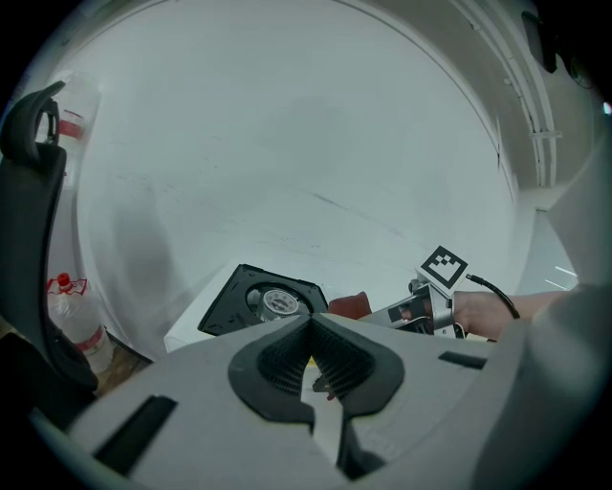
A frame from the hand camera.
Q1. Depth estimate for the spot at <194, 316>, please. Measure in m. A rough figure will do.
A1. 0.15 m.

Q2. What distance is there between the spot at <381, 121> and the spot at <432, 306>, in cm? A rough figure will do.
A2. 52 cm.

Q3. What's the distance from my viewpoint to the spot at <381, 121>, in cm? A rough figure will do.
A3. 35 cm.

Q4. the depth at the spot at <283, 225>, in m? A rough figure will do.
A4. 0.39 m.

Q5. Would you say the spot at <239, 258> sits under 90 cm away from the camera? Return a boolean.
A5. True

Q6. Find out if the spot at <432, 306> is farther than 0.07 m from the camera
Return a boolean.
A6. True

